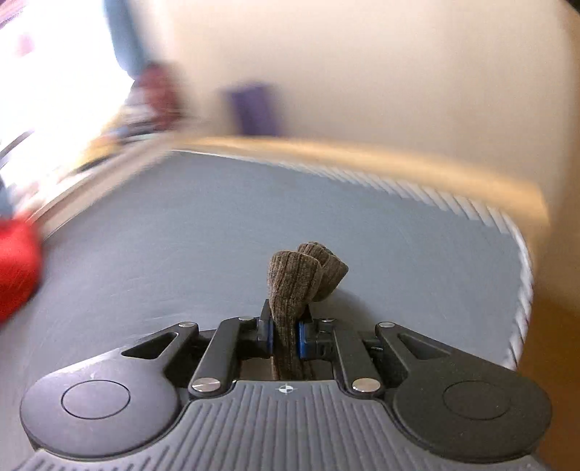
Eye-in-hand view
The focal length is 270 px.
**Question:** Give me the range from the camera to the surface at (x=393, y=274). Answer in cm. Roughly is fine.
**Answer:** 34 cm.

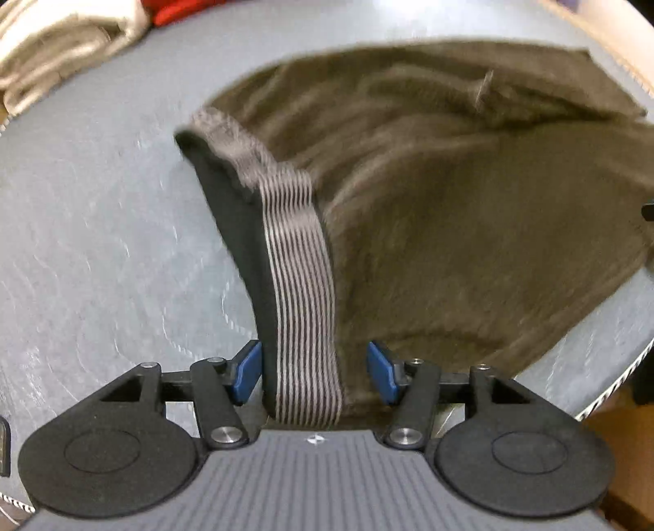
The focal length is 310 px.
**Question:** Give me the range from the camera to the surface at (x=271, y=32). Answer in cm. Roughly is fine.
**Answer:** 42 cm.

